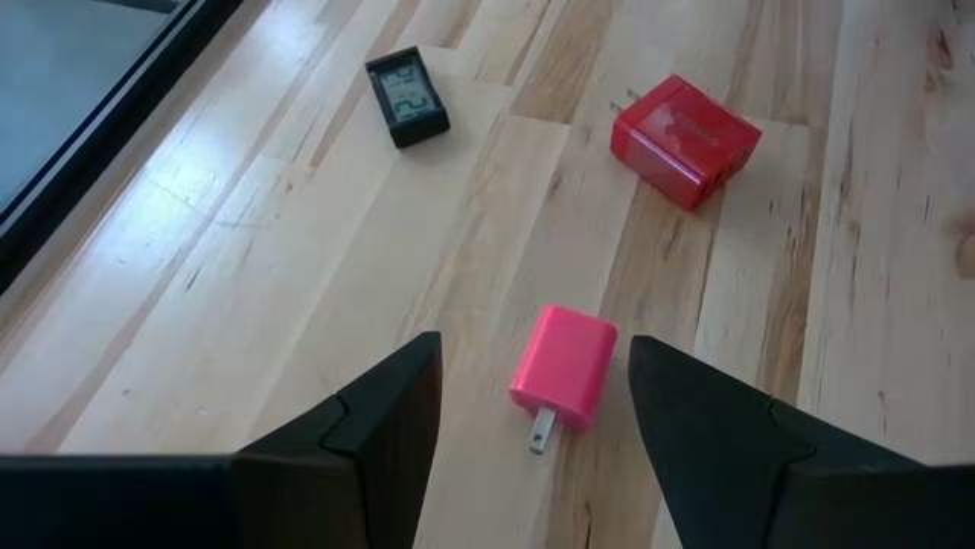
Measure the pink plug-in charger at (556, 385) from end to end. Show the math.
Real size ≈ 5.7 cm
Edges: (534, 451), (582, 313)
Size in the image = √((582 − 534)² + (451 − 313)²) = 146 px
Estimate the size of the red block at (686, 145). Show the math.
Real size ≈ 6.1 cm
Edges: (628, 107), (730, 175)
Size in the image = √((730 − 628)² + (175 − 107)²) = 123 px
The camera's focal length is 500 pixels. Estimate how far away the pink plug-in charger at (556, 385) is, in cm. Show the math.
Distance = focal length × real size / size in the image = 500 × 5.7 / 146 = 19.5 cm
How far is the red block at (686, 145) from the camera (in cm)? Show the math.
Distance = focal length × real size / size in the image = 500 × 6.1 / 123 = 24.8 cm
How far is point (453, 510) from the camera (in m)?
0.202
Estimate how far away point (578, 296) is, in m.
0.237
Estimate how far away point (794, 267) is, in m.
0.231
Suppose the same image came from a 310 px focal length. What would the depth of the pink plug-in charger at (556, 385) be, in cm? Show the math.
Distance = focal length × real size / size in the image = 310 × 5.7 / 146 = 12.1 cm
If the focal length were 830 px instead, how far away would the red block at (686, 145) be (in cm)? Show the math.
Distance = focal length × real size / size in the image = 830 × 6.1 / 123 = 41.2 cm
